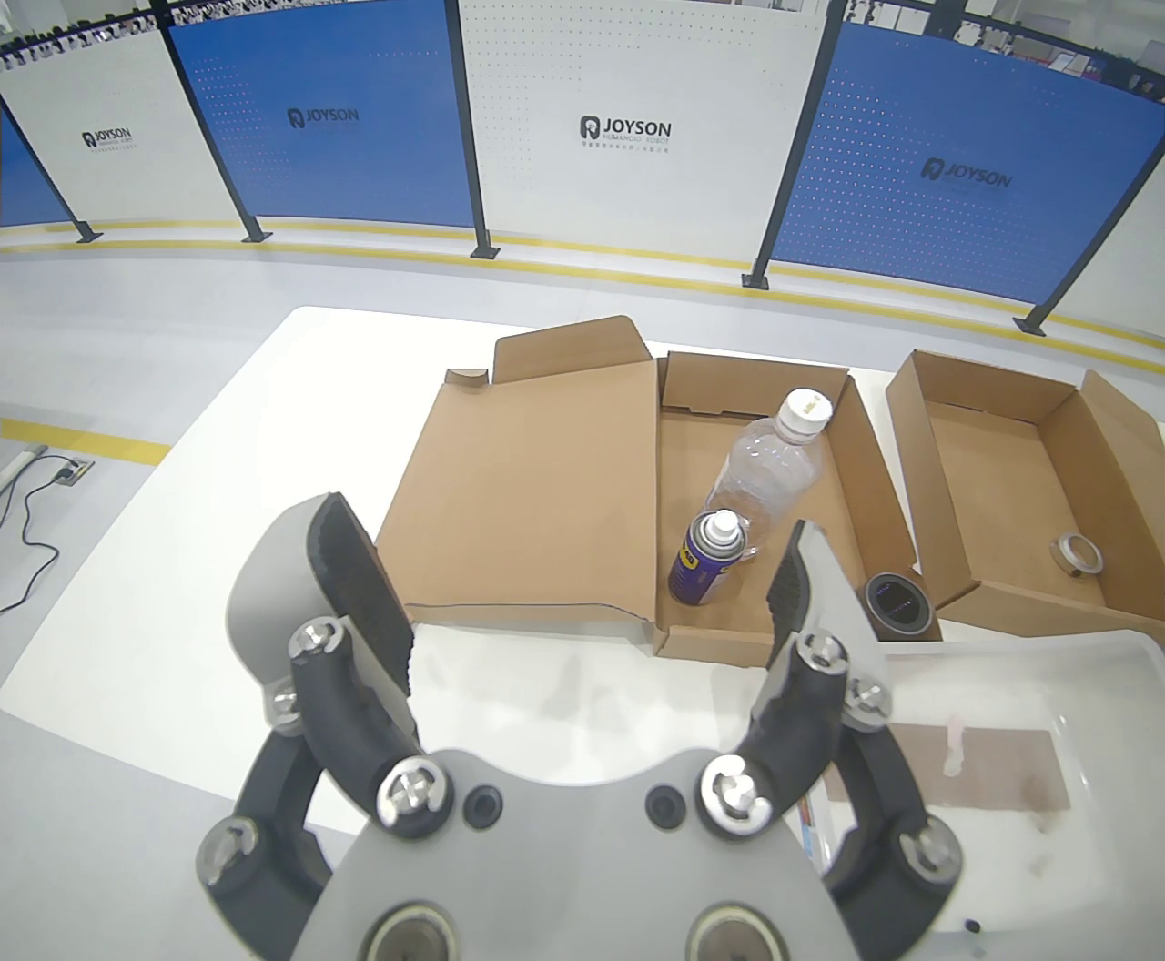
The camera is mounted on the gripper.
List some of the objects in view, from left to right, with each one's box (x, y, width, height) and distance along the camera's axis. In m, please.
- brown cardboard box: [377, 317, 538, 349], 0.420 m
- blue spray can: [668, 510, 78, 95], 0.318 m
- clear plastic bottle: [704, 389, 129, 171], 0.314 m

